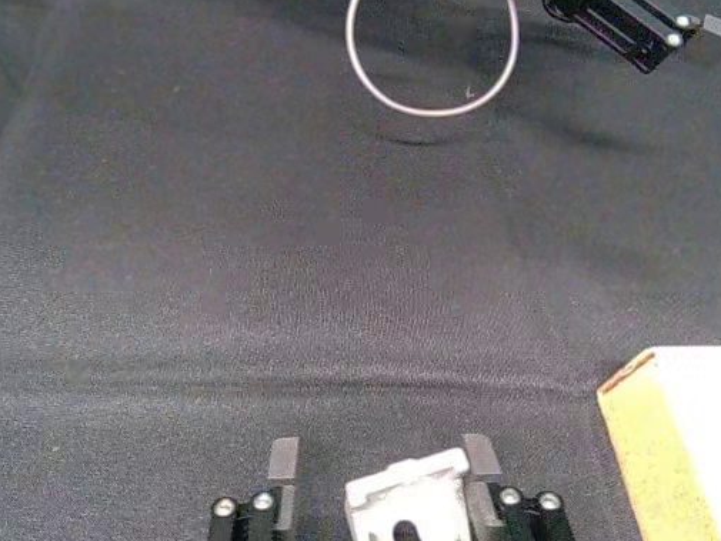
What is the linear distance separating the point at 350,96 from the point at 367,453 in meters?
0.20

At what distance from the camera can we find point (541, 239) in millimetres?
275

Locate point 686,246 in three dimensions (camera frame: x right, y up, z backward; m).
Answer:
(0.165, 0.012, -0.289)

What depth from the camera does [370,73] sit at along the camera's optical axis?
324 millimetres

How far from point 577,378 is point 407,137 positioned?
0.15 metres

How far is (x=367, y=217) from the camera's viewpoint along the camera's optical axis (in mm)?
264

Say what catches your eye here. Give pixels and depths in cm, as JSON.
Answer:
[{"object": "pale metal angle iron", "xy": [410, 511], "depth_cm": 15.3}]

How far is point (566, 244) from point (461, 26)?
0.18 meters

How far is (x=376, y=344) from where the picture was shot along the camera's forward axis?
0.747 ft

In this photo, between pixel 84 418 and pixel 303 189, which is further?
pixel 303 189

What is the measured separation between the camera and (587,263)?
0.888 ft

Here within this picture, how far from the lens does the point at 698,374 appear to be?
0.21 meters

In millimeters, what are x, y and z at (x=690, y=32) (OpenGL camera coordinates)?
(129, 93, -223)

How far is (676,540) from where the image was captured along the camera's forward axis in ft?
0.61

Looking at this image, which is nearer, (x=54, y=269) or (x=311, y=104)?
(x=54, y=269)

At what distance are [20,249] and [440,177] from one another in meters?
0.19

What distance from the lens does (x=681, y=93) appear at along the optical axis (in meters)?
0.37

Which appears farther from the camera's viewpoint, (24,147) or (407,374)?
(24,147)
